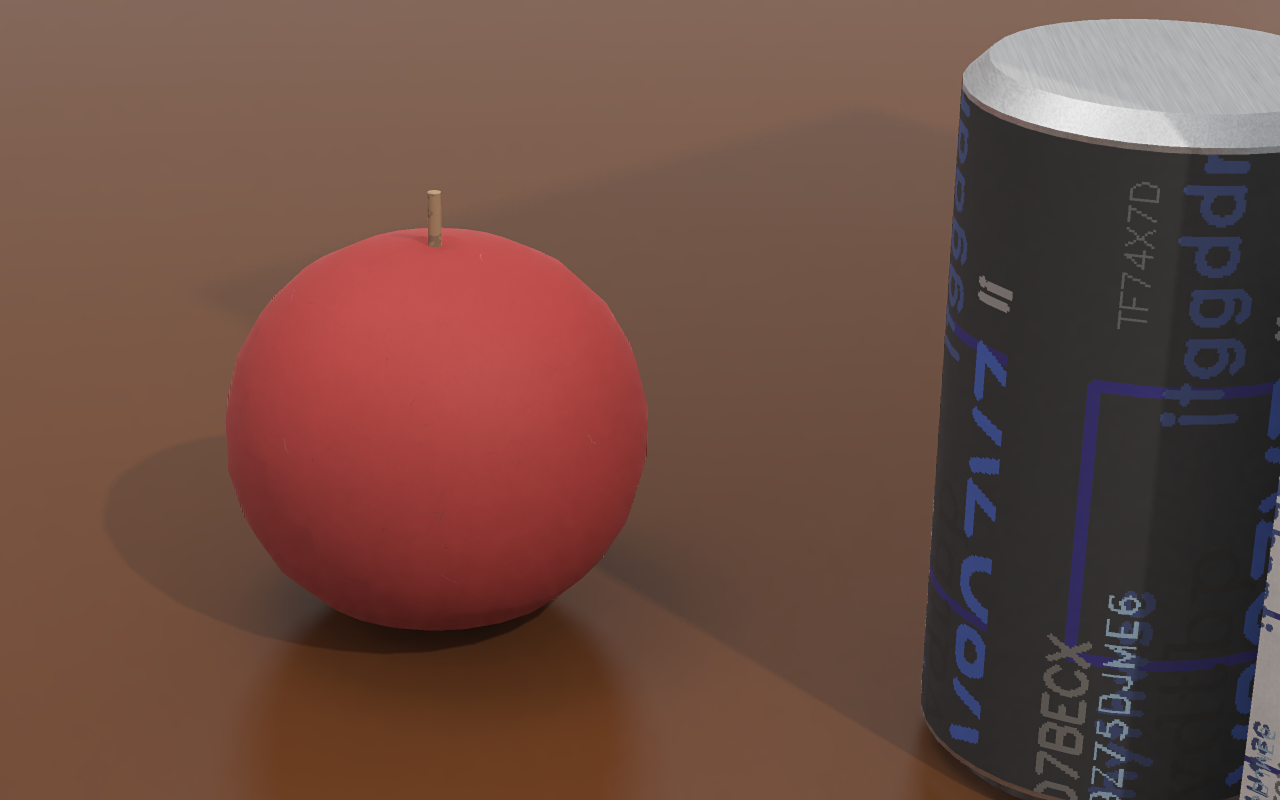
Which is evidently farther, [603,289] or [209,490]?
[603,289]

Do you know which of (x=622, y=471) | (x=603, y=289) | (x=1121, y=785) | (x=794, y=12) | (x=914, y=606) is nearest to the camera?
(x=1121, y=785)

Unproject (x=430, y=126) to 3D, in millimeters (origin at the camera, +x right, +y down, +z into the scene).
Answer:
(-66, -86, 791)

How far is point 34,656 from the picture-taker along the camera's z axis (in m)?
0.47

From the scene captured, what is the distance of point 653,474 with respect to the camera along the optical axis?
0.55 metres

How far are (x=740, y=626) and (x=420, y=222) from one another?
0.828 feet

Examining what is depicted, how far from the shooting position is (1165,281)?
0.38 meters

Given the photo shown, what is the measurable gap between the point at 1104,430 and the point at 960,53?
0.51 m

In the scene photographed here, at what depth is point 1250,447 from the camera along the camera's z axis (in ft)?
1.29

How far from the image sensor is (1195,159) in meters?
0.37

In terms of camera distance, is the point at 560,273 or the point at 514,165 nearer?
the point at 560,273

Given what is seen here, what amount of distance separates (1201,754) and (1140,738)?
0.037 ft

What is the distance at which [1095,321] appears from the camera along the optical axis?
0.39 m

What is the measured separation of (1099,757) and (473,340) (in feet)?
0.42

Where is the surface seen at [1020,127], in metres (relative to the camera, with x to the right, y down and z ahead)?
(0.058, -0.042, 0.385)

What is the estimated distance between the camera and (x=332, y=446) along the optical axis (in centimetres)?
44.2

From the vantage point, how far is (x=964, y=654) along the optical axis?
1.391 feet
